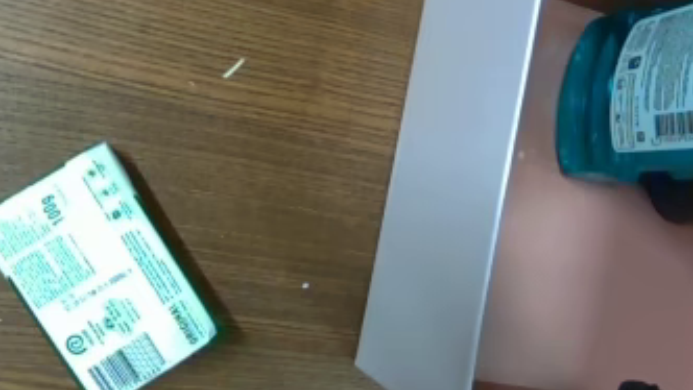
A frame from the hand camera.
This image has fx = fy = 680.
Please verify whether the lens is less than 60 centimetres from the spot at pixel 253,366. True or false?
=> True.
please estimate depth for the spot at pixel 416,140
Measure in centimeters. Write numbers in words.
=> Twenty-nine centimetres.
The spot at pixel 201,334 — depth (centimeters)? Write numbers in words.
=> Twenty-five centimetres.
In this picture, how far from the camera is the spot at pixel 276,63 (centimeters)? Write numbers in words.
=> Twenty-nine centimetres.
How far does the camera sit from the spot at pixel 385,197 (centimeters)? Write numbers in words.
=> Thirty-one centimetres.
